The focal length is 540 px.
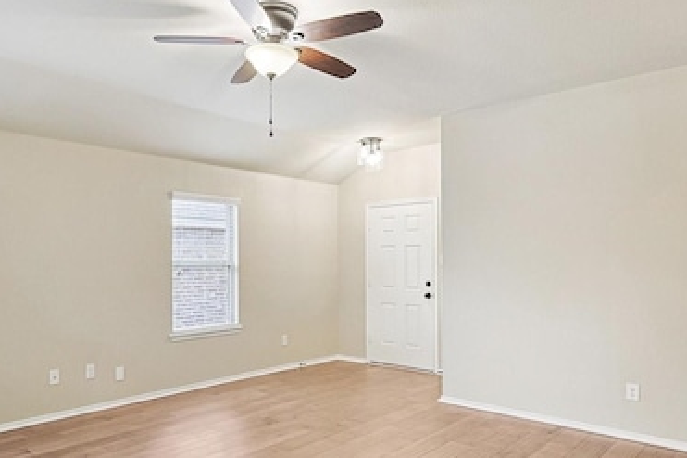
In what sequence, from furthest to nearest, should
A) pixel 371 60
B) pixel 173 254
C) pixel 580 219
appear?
1. pixel 173 254
2. pixel 580 219
3. pixel 371 60

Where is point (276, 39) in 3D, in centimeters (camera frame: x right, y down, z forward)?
(-37, -99, 291)

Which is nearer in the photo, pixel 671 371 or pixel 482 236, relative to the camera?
pixel 671 371

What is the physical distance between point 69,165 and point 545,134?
160 inches

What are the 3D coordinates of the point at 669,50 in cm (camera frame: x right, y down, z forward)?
(206, -112, 386)

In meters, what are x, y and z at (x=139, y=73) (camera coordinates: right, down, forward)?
(-1.46, -1.10, 3.80)

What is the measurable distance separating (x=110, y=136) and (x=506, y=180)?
3.50 meters

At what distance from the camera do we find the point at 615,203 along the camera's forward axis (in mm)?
4369

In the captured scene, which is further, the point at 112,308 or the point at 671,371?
the point at 112,308

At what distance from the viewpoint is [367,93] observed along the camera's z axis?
14.9 ft

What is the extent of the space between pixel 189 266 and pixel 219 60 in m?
2.60

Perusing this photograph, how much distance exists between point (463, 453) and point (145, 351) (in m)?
3.09

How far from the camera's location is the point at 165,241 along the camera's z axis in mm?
5361

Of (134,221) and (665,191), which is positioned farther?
(134,221)

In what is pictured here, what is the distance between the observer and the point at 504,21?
3316mm

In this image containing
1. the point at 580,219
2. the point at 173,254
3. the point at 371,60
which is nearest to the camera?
the point at 371,60

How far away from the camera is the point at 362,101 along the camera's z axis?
15.6ft

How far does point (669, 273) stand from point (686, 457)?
1251 millimetres

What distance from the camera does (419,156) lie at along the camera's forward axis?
22.3 ft

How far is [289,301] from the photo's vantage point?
6.74m

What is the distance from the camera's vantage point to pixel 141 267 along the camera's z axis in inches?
202

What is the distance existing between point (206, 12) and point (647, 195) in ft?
10.9

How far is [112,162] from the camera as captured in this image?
4940 mm
